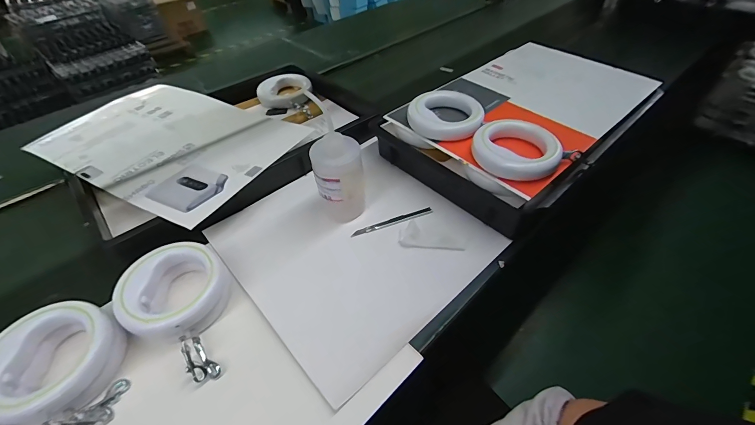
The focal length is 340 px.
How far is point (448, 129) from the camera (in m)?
0.584
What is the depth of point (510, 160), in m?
0.511
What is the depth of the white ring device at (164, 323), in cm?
44.7
